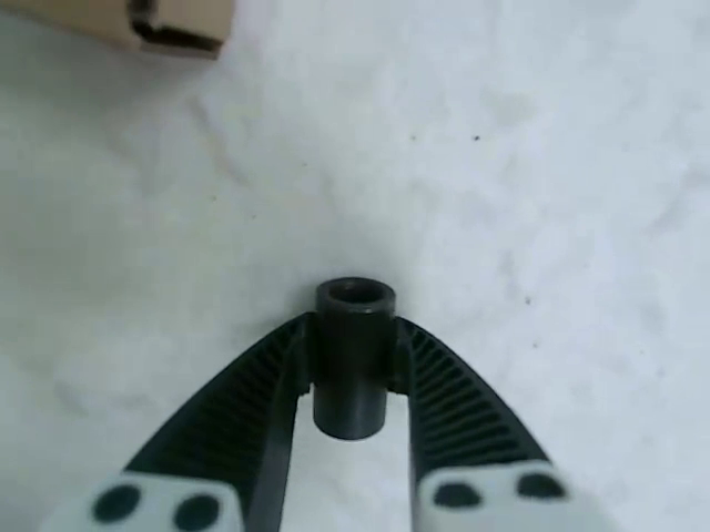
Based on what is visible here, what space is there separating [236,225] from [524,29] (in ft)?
0.265

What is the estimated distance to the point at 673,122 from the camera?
0.382 feet

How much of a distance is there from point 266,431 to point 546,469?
0.160 ft

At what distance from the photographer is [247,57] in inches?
4.43

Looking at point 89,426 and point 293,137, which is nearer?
point 293,137

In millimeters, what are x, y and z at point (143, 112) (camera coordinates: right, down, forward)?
(-51, -36, 117)

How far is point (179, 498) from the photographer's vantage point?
7.5 centimetres

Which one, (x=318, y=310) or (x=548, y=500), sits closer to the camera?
(x=548, y=500)

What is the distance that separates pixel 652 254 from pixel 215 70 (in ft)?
0.381

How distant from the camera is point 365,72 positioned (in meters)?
0.113

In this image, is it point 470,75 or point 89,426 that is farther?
point 89,426

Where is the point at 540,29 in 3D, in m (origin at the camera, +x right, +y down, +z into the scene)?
(0.038, -0.052, 0.109)

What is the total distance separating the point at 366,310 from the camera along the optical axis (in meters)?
0.116

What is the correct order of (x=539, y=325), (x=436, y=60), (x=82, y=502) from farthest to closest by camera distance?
(x=539, y=325) > (x=436, y=60) > (x=82, y=502)

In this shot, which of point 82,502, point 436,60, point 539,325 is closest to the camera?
point 82,502

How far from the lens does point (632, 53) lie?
11.1cm

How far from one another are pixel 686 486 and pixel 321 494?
117 mm

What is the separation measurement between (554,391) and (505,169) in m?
0.068

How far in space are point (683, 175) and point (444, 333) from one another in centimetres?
7.0

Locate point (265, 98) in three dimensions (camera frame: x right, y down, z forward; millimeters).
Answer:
(-23, -39, 116)

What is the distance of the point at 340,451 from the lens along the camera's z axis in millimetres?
154

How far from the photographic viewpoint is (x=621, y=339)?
138 millimetres

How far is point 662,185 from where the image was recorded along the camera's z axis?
12.2cm
